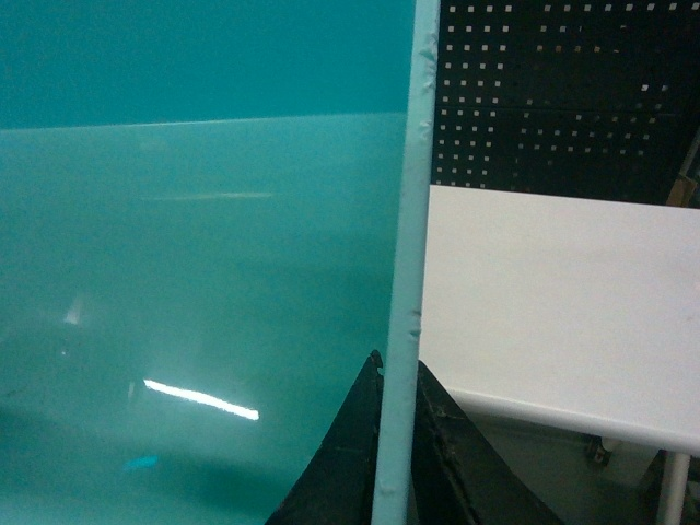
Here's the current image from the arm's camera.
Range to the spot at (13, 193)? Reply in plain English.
Along the camera's viewing axis, the spot at (13, 193) is 20.5 centimetres out.
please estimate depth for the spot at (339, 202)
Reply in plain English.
The spot at (339, 202) is at a depth of 17.2 centimetres.
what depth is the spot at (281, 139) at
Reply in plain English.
Looking through the camera, the spot at (281, 139) is about 18.3 centimetres away.
